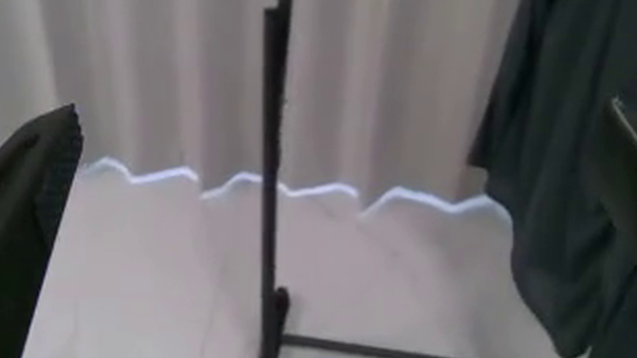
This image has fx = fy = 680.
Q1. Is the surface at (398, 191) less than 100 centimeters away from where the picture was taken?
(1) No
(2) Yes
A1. 1

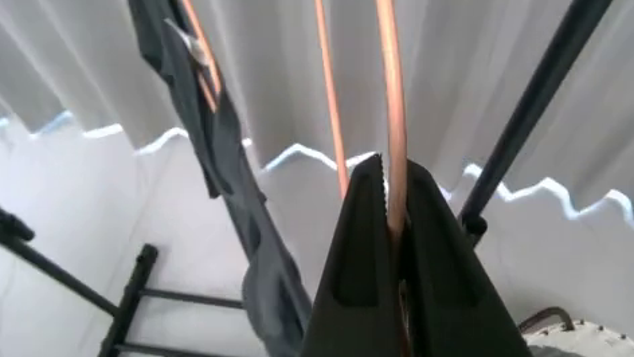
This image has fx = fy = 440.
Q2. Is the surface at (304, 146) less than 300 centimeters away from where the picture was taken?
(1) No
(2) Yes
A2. 2

